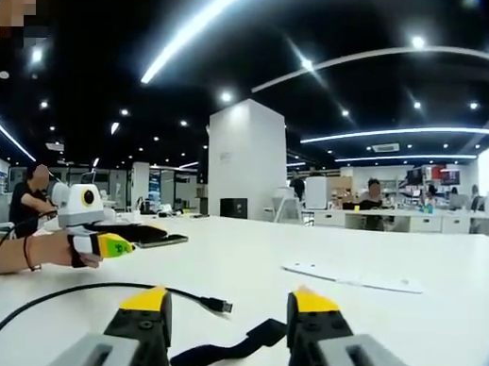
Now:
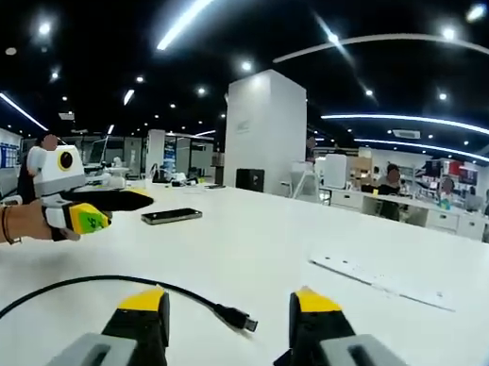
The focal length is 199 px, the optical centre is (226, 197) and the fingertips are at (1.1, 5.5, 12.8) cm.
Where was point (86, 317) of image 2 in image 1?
[88, 318]
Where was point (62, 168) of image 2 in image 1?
[85, 203]
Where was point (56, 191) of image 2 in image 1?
[79, 222]
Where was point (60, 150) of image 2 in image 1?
[83, 188]
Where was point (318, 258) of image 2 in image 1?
[289, 265]
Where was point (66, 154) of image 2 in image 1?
[88, 192]
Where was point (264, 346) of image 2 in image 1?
[240, 323]
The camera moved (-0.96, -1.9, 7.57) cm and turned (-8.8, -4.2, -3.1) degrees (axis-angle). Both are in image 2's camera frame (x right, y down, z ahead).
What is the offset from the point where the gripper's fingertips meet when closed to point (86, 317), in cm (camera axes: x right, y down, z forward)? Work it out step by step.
Same point in image 1: (88, 318)
Lens distortion: too large to triangulate
Estimated depth ≈ 14.2 cm
Right of the camera ≈ -14.9 cm
Down from the camera ≈ 12.8 cm
From the fingertips = (right, down, depth) − fingertips = (-14.9, 12.8, 14.2) − (1.1, 5.5, 12.8) = (-16.0, 7.3, 1.4) cm
Between the fingers? no
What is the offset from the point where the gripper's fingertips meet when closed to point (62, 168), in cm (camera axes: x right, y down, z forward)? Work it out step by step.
Same point in image 1: (85, 203)
Lens distortion: too large to triangulate
Estimated depth ≈ 19.8 cm
Right of the camera ≈ -22.2 cm
Down from the camera ≈ -4.0 cm
From the fingertips = (right, down, depth) − fingertips = (-22.2, -4.0, 19.8) − (1.1, 5.5, 12.8) = (-23.3, -9.5, 7.0) cm
Between the fingers? no
